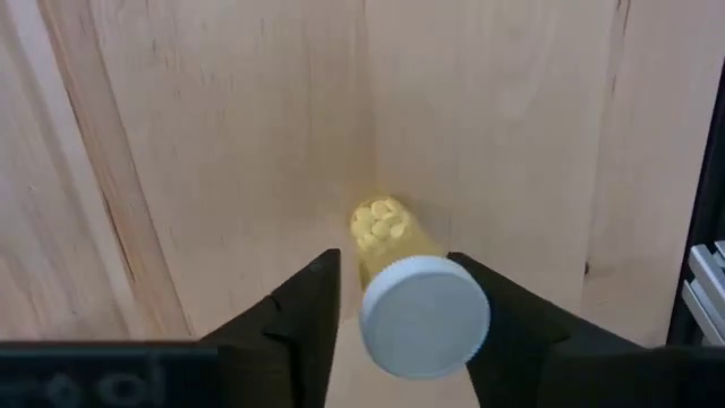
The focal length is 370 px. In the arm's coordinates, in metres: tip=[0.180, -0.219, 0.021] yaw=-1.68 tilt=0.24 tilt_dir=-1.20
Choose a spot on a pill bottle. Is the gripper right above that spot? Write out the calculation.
Pill bottle: at (395, 245)
Spot straight below the gripper: (399, 271)
Error right in the picture ≈ 0.003 m
Error up in the picture ≈ 0.003 m
Picture right, in the arm's axes = (cos(yaw), sin(yaw)) = (cos(-1.68), sin(-1.68)) = (-0.109, -0.994)
Picture up, in the arm's axes = (-sin(yaw), cos(yaw)) = (0.994, -0.109)
Move = error right × picture right + error up × picture up = 0.003 × (-0.109, -0.994) + 0.003 × (0.994, -0.109) = (0.003, -0.003) m
Target = tip + move = (0.180, -0.219) + (0.003, -0.003) = (0.183, -0.222) m
Length of the move = √(0.003² + (-0.003)²) = 0.004 m
Lined up (within 0.02 m)? 0.004 < 0.02, so yes
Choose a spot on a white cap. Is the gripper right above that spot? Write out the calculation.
White cap: at (425, 315)
Spot straight below the gripper: (399, 271)
Error right in the picture ≈ -0.006 m, ignoring height (the point only appears right of the landing spot because of the viewpoint)
Error up in the picture ≈ 0.004 m
Picture right, in the arm's axes = (cos(yaw), sin(yaw)) = (cos(-1.68), sin(-1.68)) = (-0.109, -0.994)
Picture up, in the arm's axes = (-sin(yaw), cos(yaw)) = (0.994, -0.109)
Move = error right × picture right + error up × picture up = -0.006 × (-0.109, -0.994) + 0.004 × (0.994, -0.109) = (0.005, 0.006) m
Target = tip + move = (0.180, -0.219) + (0.005, 0.006) = (0.185, -0.213) m
Length of the move = √(0.005² + 0.006²) = 0.008 m
Lined up (within 0.02 m)? 0.008 < 0.02, so yes
